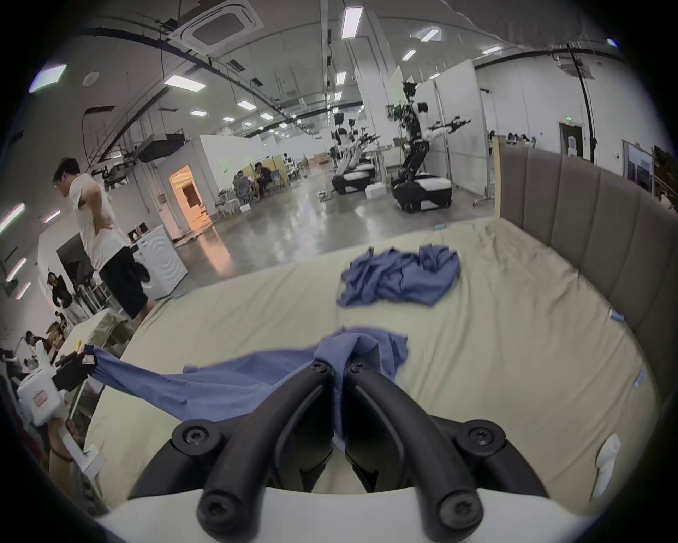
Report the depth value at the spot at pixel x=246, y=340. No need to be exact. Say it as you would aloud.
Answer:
Fifty centimetres.
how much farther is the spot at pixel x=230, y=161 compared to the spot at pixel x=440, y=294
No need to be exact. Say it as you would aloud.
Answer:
Five hundred fourteen centimetres.
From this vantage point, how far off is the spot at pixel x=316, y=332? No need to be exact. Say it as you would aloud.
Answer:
Forty-eight centimetres.
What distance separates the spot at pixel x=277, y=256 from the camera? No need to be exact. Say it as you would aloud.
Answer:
Two hundred twelve centimetres.
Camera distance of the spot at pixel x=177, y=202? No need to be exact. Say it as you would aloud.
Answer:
Five hundred twenty-three centimetres.
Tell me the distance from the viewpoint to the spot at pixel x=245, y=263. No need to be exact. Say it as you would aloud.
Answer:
Two hundred twenty centimetres.
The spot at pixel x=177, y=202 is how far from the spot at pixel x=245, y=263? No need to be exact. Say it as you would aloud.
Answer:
Five hundred ninety-three centimetres.
